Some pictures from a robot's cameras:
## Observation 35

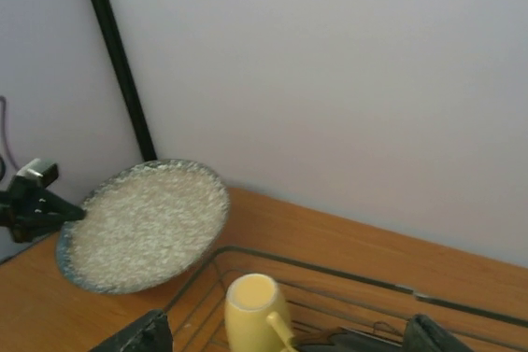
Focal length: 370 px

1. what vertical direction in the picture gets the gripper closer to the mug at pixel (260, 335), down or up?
down
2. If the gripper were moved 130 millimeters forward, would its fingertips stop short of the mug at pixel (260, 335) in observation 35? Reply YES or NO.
YES
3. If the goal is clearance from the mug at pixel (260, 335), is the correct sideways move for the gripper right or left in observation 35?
right
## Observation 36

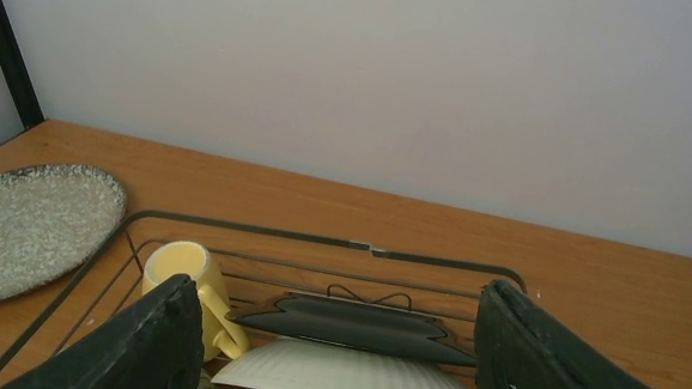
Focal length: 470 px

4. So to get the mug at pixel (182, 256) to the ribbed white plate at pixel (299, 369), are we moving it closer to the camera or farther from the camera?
closer
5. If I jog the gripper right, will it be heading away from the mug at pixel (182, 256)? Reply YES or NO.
YES
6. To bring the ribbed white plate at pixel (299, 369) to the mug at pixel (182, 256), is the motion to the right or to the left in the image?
left
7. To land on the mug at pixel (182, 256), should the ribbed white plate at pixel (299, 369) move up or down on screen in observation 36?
up
